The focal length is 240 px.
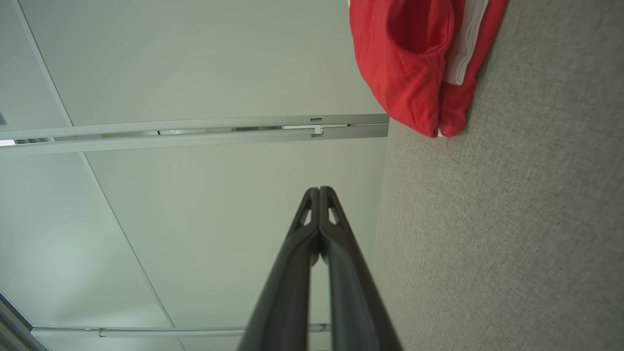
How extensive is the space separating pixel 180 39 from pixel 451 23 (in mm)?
583

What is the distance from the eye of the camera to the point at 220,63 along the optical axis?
565 mm

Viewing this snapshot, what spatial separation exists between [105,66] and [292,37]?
0.448m

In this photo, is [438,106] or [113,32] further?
[113,32]

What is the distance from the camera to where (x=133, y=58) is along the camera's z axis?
54.3 cm

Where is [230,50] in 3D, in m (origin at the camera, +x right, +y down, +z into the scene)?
(-0.188, -0.290, 0.555)

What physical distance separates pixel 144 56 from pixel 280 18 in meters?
0.329

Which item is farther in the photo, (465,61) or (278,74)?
(278,74)

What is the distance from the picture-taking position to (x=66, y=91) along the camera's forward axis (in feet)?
1.846

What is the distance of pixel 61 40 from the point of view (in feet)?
1.688

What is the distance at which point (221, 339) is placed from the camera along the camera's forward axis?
1039 mm

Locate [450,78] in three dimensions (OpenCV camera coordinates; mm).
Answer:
(102, -70, 171)

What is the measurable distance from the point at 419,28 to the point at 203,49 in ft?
1.742

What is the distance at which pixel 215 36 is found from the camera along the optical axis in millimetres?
541

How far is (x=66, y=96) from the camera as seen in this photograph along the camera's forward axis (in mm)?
568

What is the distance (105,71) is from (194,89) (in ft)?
0.688

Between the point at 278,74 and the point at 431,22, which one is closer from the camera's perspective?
the point at 431,22

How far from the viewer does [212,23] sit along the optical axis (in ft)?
1.744

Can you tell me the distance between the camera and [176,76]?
0.568 metres

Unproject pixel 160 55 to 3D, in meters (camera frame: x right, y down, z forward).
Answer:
(-0.352, -0.277, 0.546)
